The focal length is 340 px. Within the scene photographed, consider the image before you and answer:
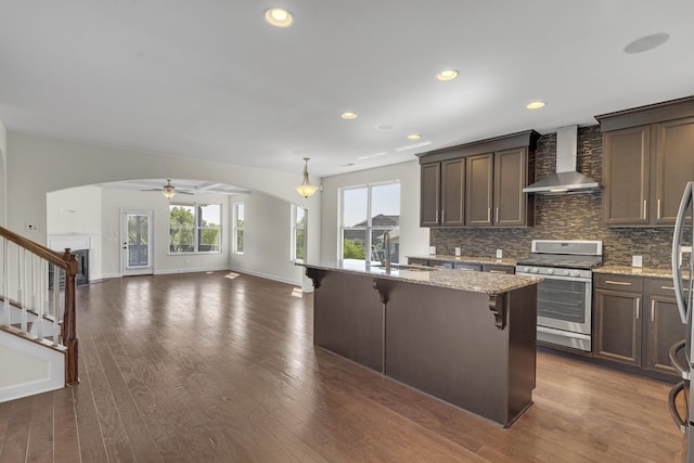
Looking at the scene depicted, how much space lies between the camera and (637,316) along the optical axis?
129 inches

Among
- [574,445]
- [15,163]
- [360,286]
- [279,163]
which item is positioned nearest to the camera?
[574,445]

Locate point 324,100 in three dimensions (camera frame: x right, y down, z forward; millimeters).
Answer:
(-215, -1270, 3301)

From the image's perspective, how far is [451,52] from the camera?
2.40 meters

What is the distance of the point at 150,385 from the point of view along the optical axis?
3.00 m

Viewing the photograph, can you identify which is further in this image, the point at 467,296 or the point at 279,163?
the point at 279,163

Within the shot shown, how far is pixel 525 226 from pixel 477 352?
95.9 inches

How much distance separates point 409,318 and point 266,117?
264 cm

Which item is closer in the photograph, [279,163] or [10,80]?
[10,80]

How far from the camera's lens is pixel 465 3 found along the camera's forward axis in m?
1.88

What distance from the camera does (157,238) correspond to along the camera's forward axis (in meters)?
10.2

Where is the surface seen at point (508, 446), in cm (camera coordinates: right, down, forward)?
(105, 140, 222)

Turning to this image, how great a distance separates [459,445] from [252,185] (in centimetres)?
560

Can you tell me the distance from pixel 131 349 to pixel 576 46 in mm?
5014

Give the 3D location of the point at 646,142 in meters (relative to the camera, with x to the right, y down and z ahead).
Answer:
(3.03, -0.90, 3.45)

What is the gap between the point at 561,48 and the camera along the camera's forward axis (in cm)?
233

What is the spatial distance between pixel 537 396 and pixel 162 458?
286cm

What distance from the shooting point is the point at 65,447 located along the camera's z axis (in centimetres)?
216

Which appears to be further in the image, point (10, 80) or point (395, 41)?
point (10, 80)

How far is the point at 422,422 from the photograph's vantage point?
2480 mm

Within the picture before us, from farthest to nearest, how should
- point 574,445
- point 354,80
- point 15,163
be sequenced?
point 15,163 → point 354,80 → point 574,445

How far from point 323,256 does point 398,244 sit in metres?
2.18

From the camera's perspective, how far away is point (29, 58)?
2.54 m
